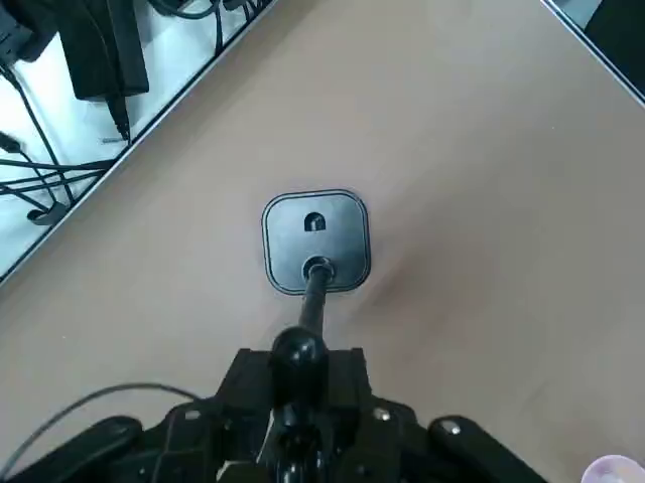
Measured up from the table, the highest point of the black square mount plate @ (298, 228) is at two centimetres.
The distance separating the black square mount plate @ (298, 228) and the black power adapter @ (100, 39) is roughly thirty centimetres.
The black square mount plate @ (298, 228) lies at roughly forty-six centimetres from the camera.
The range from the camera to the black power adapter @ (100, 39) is forty-two centimetres.
